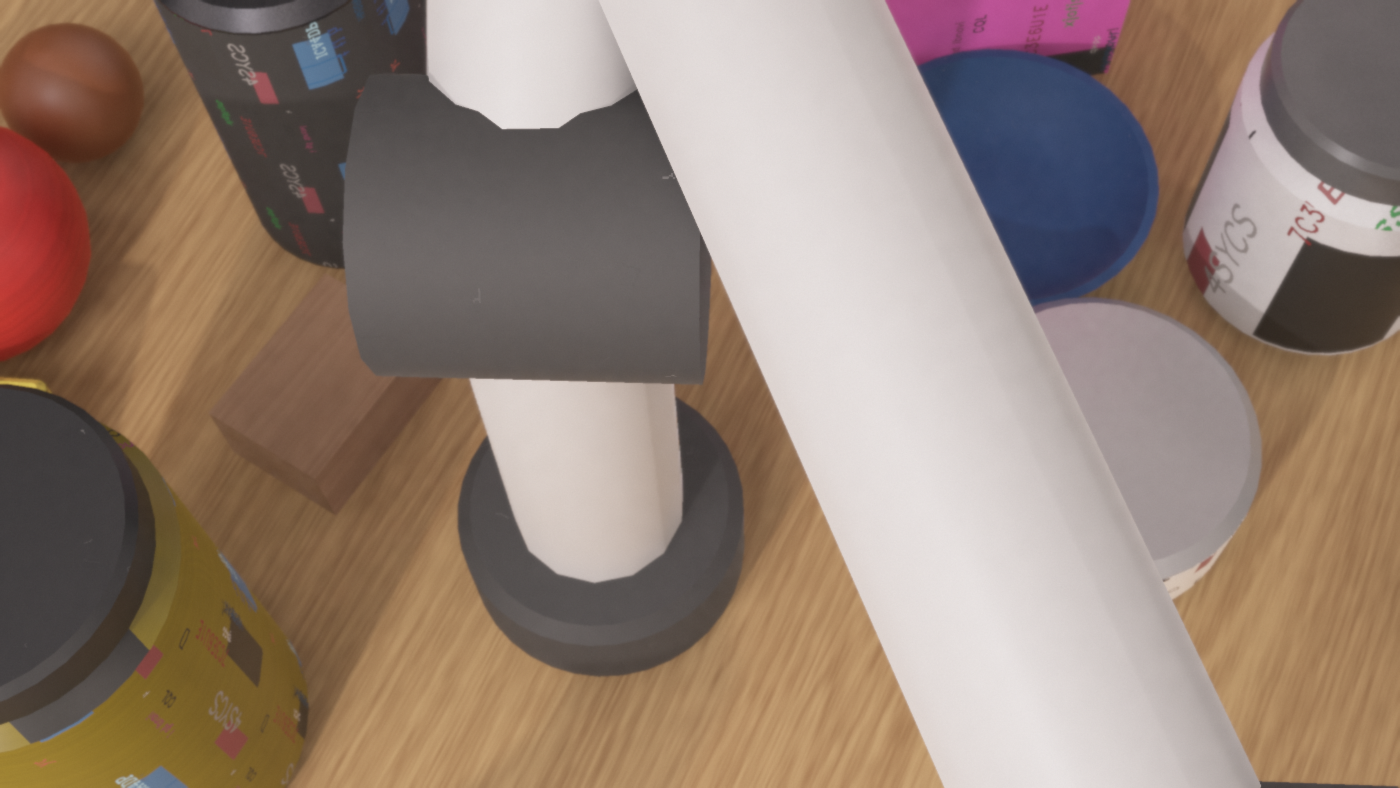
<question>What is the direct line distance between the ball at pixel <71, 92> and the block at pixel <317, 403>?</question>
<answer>12.8 centimeters</answer>
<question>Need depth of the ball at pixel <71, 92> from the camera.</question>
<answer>51.0 centimeters</answer>
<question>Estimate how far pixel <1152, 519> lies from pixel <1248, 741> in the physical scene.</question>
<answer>6.6 centimeters</answer>
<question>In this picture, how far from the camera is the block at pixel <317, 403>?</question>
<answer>47.4 centimeters</answer>
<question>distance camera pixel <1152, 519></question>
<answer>44.4 centimeters</answer>
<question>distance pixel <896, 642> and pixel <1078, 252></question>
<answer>27.5 centimeters</answer>
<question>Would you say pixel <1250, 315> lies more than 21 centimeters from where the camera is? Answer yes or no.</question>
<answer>yes</answer>
